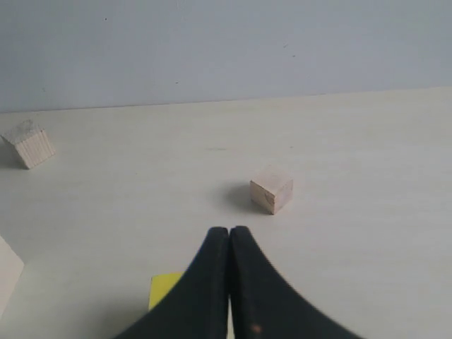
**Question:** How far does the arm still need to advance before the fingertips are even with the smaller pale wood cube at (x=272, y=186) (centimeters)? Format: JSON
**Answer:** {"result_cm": 29.0}

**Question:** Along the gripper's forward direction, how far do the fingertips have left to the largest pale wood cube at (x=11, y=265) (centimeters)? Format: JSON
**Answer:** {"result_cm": 23.5}

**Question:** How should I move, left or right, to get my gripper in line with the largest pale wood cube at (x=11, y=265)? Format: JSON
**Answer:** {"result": "left"}

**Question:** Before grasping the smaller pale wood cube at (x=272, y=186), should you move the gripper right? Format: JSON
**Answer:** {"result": true}

